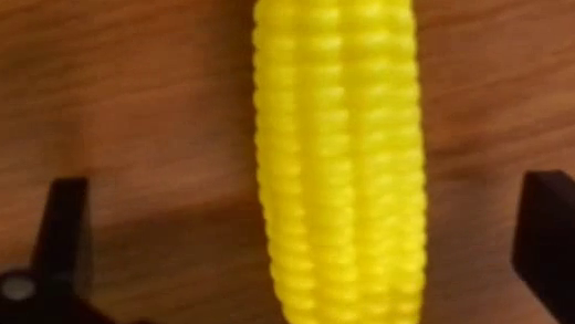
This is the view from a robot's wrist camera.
**How much distance separates the camera from point column 75, row 149?
A: 23 centimeters
B: 33 centimeters
C: 16 centimeters**
C

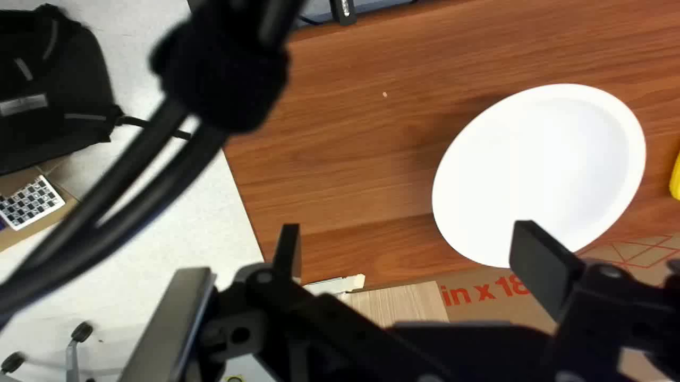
**How much distance separates the camera from point column 504, row 364?
A: 8 centimeters
B: 13 centimeters**
A

